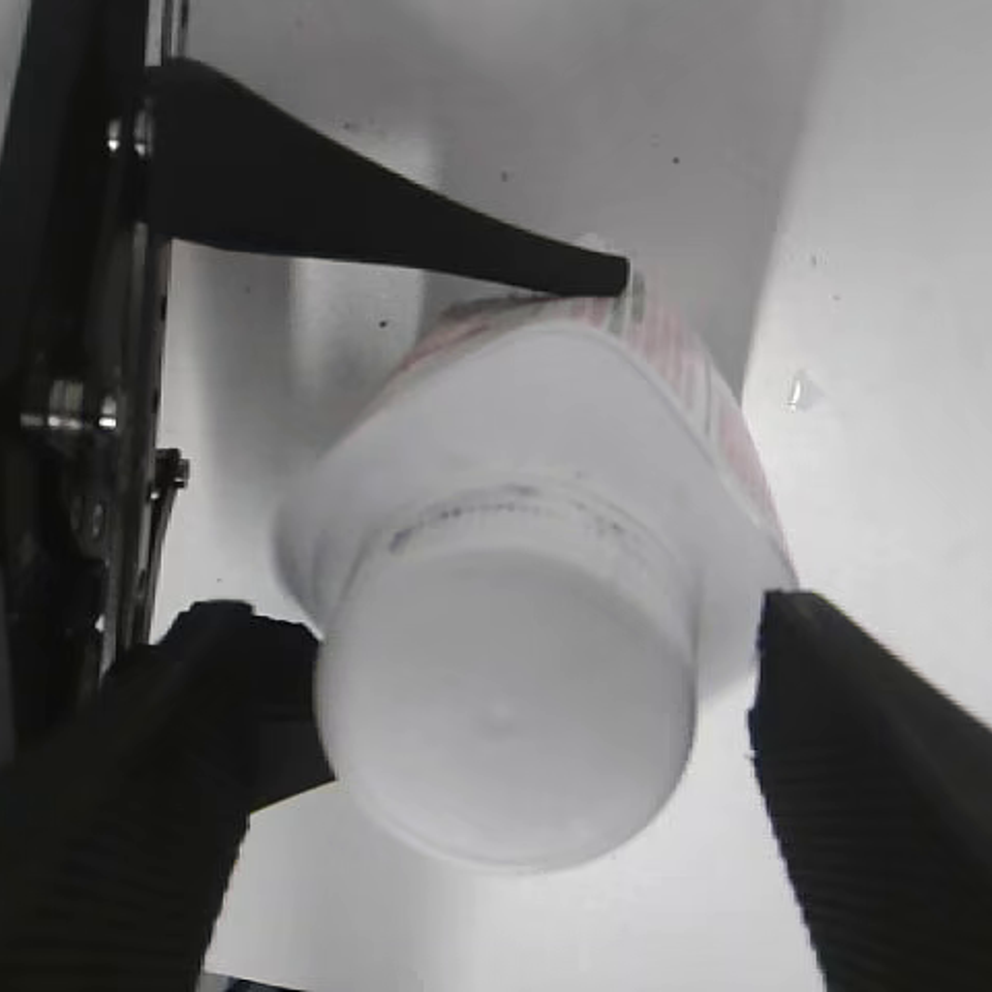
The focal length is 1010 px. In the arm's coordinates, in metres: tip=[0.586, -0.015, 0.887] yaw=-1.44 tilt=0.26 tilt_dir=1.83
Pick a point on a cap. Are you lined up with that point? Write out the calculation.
Cap: pixel (505, 714)
Where the gripper would land: (510, 670)
Error right in the picture ≈ 0.003 m
Error up in the picture ≈ 0.006 m (as if seen from straight overhead; perspective puts the point's pixel below the landing spot)
Picture right, in the arm's axes = (cos(yaw), sin(yaw)) = (cos(-1.44), sin(-1.44)) = (0.130, -0.991)
Picture up, in the arm's axes = (-sin(yaw), cos(yaw)) = (0.991, 0.130)
Move = error right * picture right + error up * picture up = 0.003 * (0.130, -0.991) + 0.006 * (0.991, 0.130) = (0.006, -0.002) m
New position = tip + move = (0.586, -0.015) + (0.006, -0.002) = (0.592, -0.017) m
Distance to move = sqrt(0.006^2 + (-0.002)^2) = 0.006 m
Lined up (within 0.02 m)? 0.006 < 0.02, so yes
